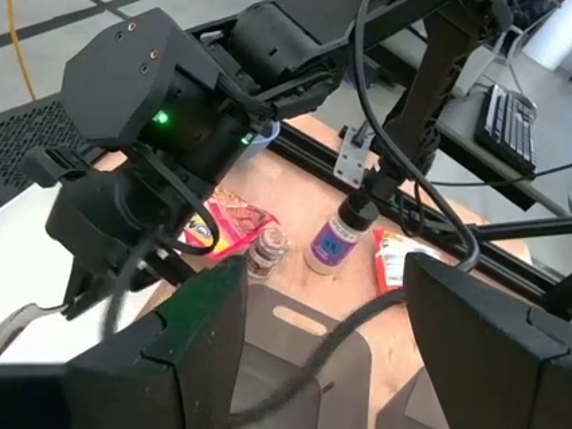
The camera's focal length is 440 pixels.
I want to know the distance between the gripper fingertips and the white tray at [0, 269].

304 millimetres

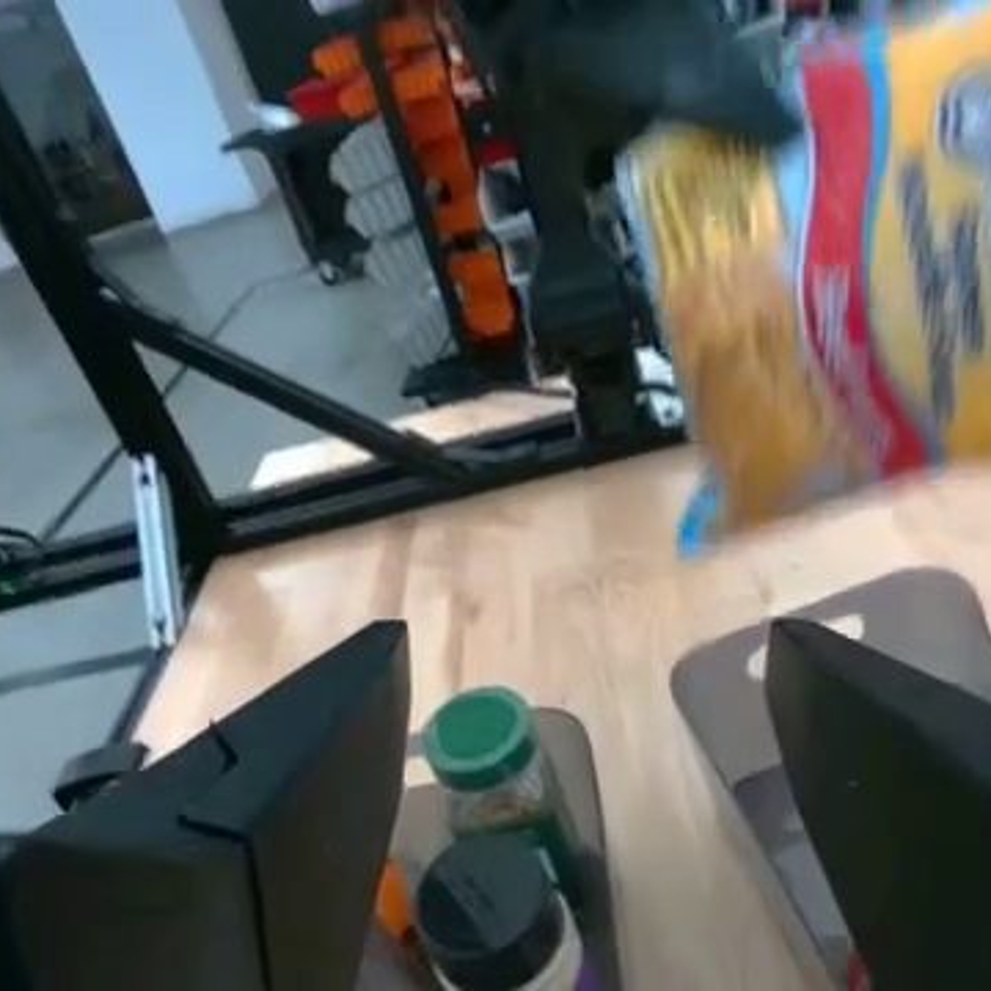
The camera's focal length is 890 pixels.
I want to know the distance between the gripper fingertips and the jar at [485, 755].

239 millimetres

